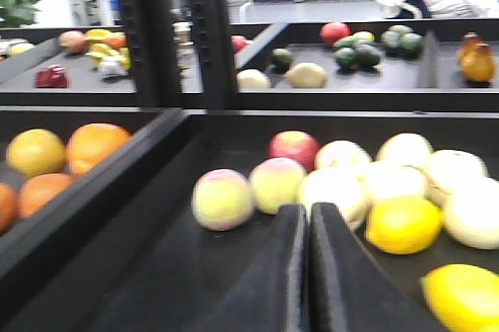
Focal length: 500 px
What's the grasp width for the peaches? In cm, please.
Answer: 7.8 centimeters
